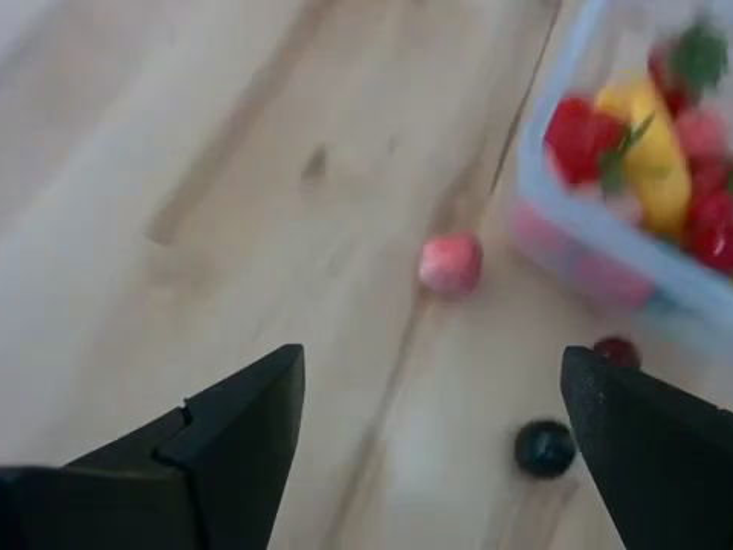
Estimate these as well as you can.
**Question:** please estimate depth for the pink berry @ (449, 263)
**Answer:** 20.6 cm

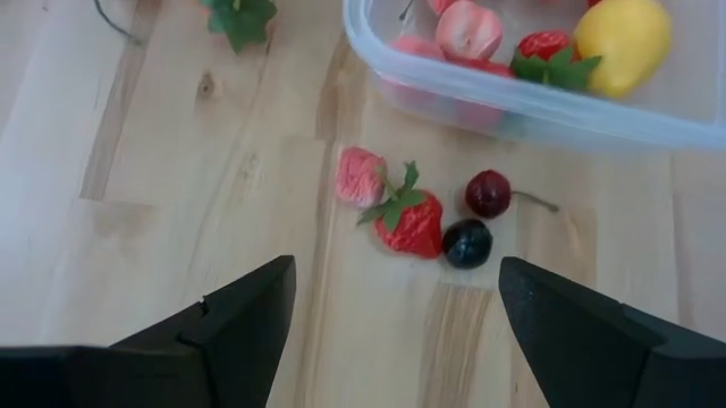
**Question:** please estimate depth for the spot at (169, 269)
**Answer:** 17.5 cm

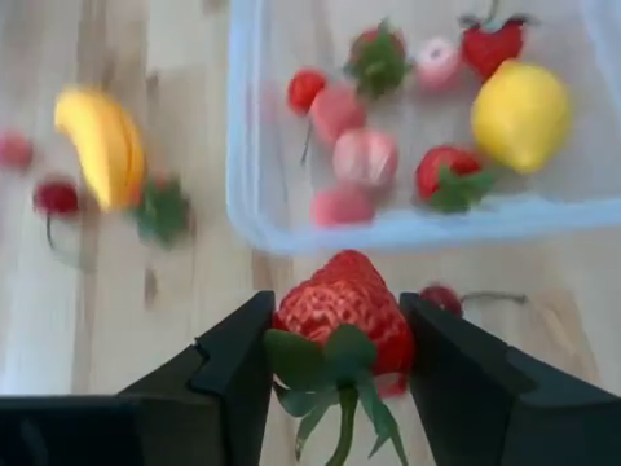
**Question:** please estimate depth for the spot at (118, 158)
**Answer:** 24.0 cm

